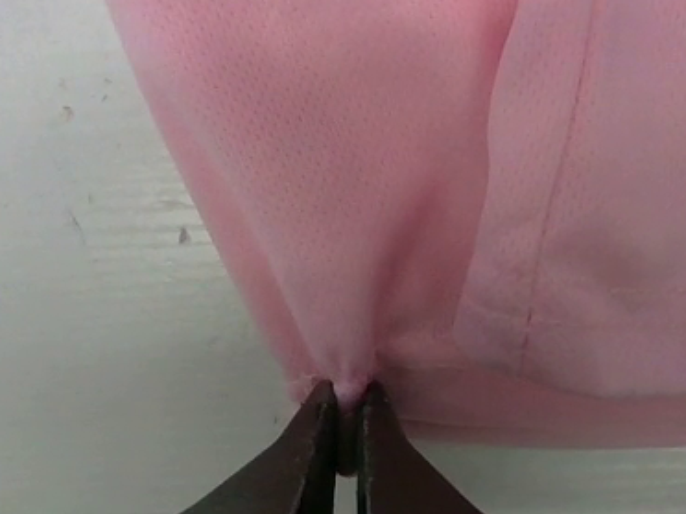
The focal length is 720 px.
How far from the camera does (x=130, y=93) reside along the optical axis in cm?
14.1

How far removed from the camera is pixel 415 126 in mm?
125

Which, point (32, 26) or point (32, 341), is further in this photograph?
point (32, 341)

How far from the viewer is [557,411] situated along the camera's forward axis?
139mm

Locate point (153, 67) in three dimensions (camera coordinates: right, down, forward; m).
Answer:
(-0.033, -0.033, 0.130)

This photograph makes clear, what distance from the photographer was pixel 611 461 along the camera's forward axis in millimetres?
144

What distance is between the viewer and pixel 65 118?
0.146 m

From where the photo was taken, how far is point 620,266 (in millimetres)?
124

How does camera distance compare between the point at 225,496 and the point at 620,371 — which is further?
the point at 620,371

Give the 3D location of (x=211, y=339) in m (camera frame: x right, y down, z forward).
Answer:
(-0.028, 0.018, 0.154)

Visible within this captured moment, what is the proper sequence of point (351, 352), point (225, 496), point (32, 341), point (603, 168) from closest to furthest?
point (225, 496), point (603, 168), point (351, 352), point (32, 341)

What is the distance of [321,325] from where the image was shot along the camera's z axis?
0.137 metres

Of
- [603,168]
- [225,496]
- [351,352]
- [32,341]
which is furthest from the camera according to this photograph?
[32,341]

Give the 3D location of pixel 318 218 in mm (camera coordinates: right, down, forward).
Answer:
(-4, -7, 131)

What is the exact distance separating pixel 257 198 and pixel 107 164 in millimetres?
35

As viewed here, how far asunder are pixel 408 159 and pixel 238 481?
6.1 cm

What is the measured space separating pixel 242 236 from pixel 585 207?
6.4cm

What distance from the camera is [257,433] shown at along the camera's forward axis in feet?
0.387

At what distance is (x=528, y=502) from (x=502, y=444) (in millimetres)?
17

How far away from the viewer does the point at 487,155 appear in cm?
12.5

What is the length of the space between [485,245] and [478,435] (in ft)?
0.140

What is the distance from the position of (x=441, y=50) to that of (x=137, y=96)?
0.059 meters

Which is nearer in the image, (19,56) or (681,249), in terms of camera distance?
(681,249)
